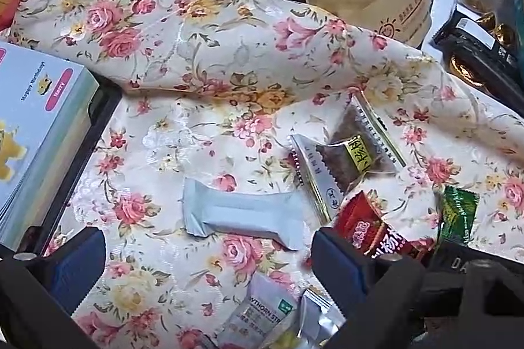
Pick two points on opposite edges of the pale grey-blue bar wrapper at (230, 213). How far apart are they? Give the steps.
Physical size: about 9.1 cm
Edge pixels: (182, 208), (318, 222)
Size in pixels = sqrt((318 - 182)^2 + (222 - 208)^2) = 137 px
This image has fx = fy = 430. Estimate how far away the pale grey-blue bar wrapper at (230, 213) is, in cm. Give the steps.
Depth = focal length * physical size / size in pixels = 430 * 9.1 / 137 = 28.6 cm
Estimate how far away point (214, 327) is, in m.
0.254
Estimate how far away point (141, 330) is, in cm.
25.2
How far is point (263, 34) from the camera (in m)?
0.271
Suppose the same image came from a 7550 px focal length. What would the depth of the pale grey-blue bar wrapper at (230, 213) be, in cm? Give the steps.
Depth = focal length * physical size / size in pixels = 7550 * 9.1 / 137 = 501.5 cm
